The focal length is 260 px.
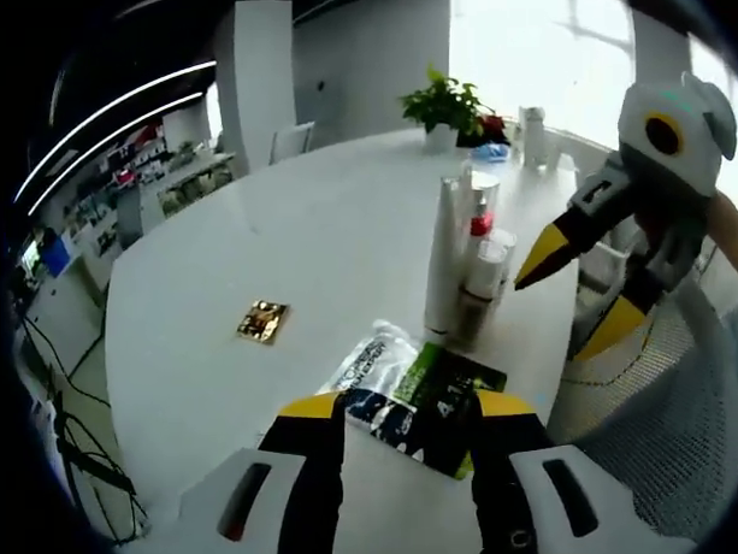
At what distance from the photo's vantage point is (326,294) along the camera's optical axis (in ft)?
1.117

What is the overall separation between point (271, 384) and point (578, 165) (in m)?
2.434

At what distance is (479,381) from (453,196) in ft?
0.582

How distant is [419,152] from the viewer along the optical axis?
3.147 feet

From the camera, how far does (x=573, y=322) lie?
255mm

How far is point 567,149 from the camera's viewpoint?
1.436 m

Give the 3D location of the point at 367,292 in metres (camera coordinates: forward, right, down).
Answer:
(0.337, -0.002, 0.020)

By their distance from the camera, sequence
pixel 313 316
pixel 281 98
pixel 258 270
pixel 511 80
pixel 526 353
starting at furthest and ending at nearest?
pixel 281 98, pixel 511 80, pixel 258 270, pixel 313 316, pixel 526 353

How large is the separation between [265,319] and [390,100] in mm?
2695

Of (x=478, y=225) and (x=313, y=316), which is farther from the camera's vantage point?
(x=313, y=316)

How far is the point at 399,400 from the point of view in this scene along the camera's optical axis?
216 millimetres

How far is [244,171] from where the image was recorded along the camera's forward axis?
92.28 inches

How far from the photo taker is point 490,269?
183 mm

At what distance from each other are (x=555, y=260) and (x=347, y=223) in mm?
407

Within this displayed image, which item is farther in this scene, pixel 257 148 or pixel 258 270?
pixel 257 148

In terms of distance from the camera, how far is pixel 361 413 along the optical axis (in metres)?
0.211

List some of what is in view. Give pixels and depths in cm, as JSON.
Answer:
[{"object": "small gold packet", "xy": [264, 320], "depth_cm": 31.3}, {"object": "round white table", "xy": [288, 230], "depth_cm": 49.7}, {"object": "potted plant", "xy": [444, 104], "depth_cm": 84.0}, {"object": "white tube", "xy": [442, 260], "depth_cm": 18.2}]

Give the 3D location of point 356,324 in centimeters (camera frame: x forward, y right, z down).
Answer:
(29.6, -1.4, 5.6)
